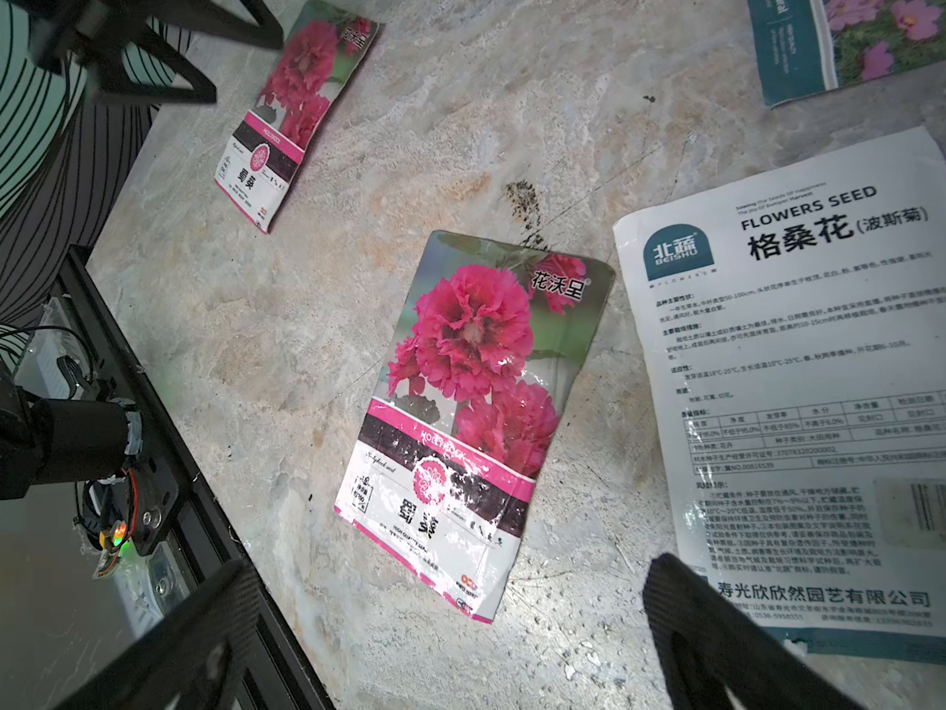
Looking at the picture, what's the actual width of the seed packet located at (504, 306) (cm)? Digits only. Answer: 10.8
